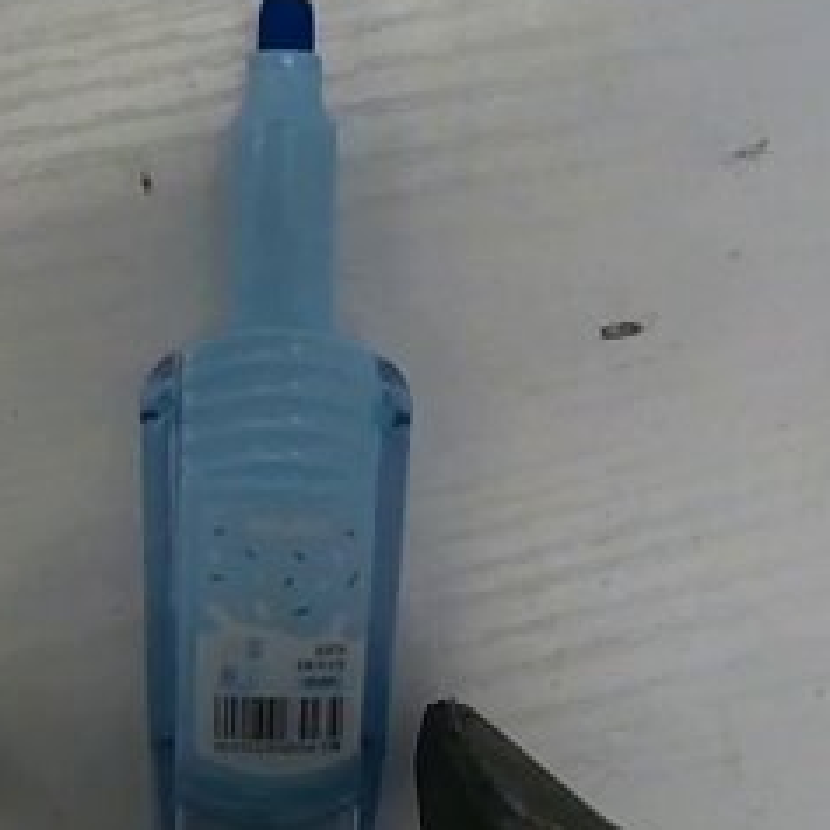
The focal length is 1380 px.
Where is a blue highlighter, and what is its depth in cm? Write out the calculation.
Location: (267, 670)
Edge pixels: (145, 548), (400, 548)
Size in the image = 400 - 145 = 255 px
Real size ≈ 2.6 cm
Depth = focal length · real size / size in the image = 1380 · 2.6 / 255 = 14.1 cm
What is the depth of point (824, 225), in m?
0.143
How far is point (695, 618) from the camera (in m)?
0.153
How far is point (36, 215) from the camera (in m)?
0.139
